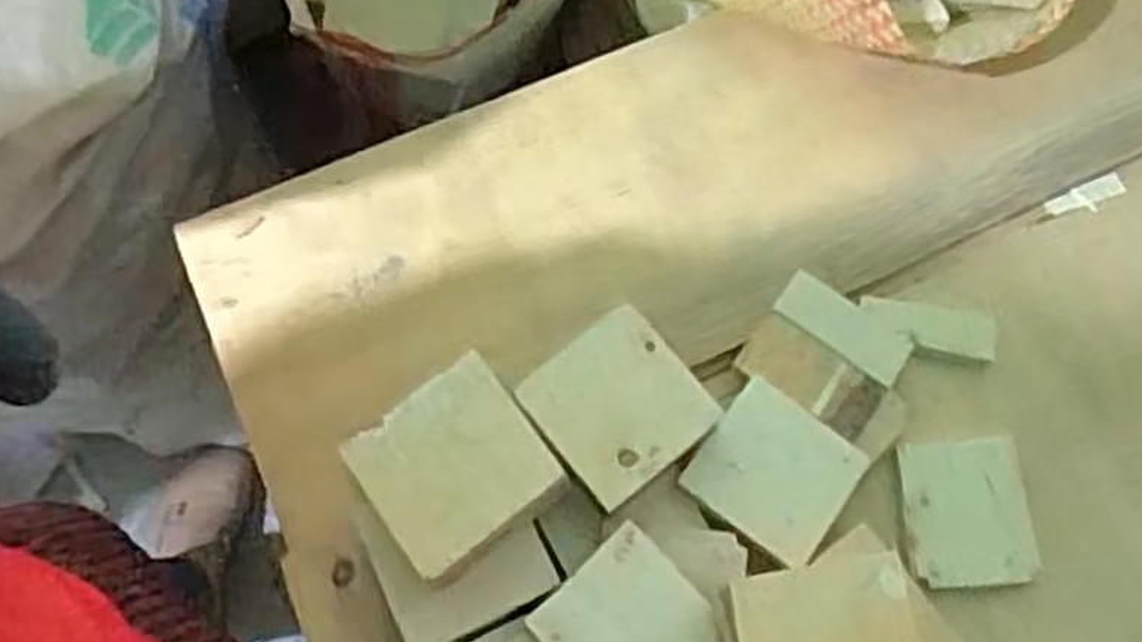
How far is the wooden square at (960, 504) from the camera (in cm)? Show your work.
Opposite edges: (968, 438), (968, 592)
True size: about 9.3 cm
Apparent size = 592 - 438 = 154 px
Focal length: about 1060 px
Depth = focal length * true size / apparent size = 1060 * 9.3 / 154 = 64.0 cm
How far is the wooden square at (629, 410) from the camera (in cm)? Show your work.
Opposite edges: (567, 345), (667, 472)
True size: about 9.1 cm
Apparent size = sqrt((667 - 567)^2 + (472 - 345)^2) = 162 px
Depth = focal length * true size / apparent size = 1060 * 9.1 / 162 = 59.5 cm
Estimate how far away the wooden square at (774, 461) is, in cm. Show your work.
Opposite edges: (711, 431), (837, 521)
True size: about 9.1 cm
Apparent size = sqrt((837 - 711)^2 + (521 - 431)^2) = 155 px
Depth = focal length * true size / apparent size = 1060 * 9.1 / 155 = 62.2 cm
